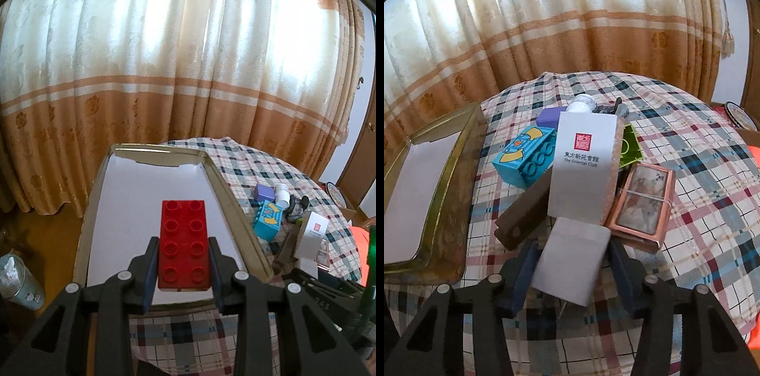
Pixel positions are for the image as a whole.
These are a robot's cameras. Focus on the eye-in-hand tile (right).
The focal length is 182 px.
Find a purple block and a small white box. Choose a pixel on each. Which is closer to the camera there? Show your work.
Purple block: pixel (550, 117), depth ≈ 21.8 cm
Small white box: pixel (571, 263), depth ≈ 10.5 cm
Comparison: 10.5 < 21.8
Answer: small white box
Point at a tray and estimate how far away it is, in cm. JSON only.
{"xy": [442, 182], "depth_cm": 13.1}
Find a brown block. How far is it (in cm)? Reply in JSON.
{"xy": [522, 214], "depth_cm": 12.9}
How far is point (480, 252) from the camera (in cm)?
14.1
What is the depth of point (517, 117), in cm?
27.8
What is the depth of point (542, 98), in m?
0.31
